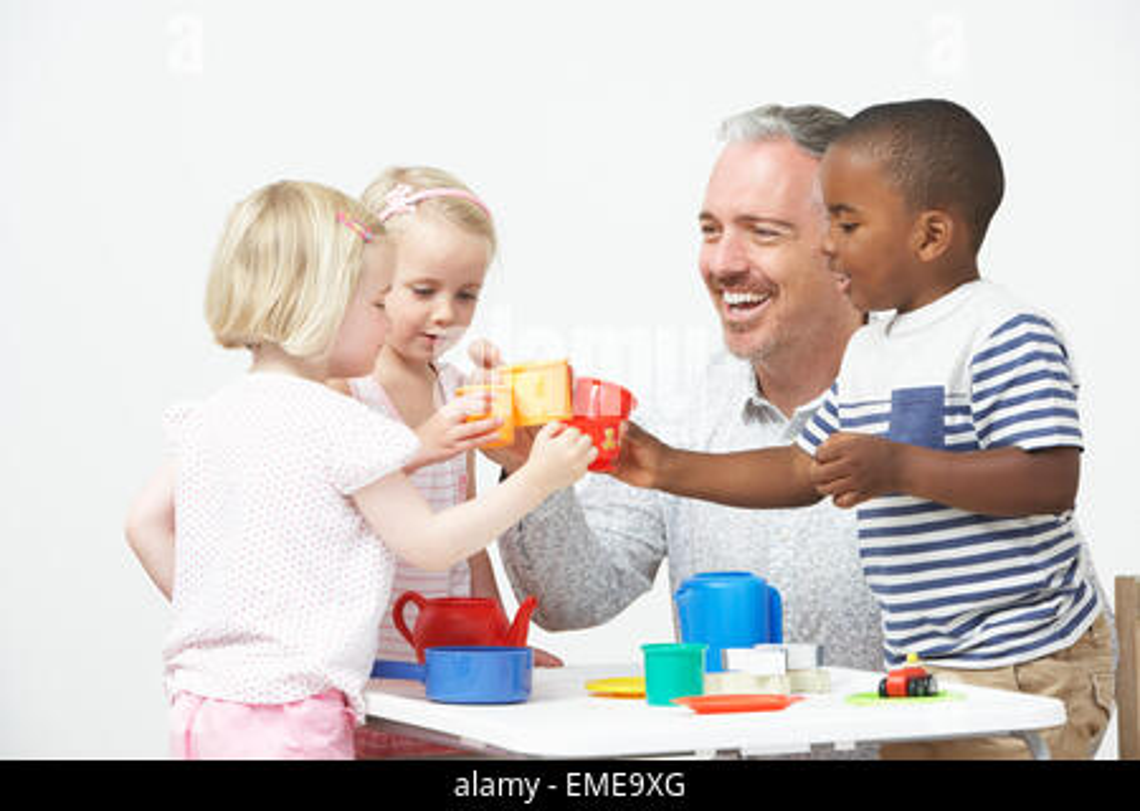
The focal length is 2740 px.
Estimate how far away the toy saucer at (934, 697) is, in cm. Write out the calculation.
Edge pixels: (845, 699), (960, 696)
Actual size ≈ 8.2 cm
Apparent size = √((960 - 845)² + (699 - 696)²) = 115 px
Distance = focal length · actual size / apparent size = 2740 · 8.2 / 115 = 195.4 cm
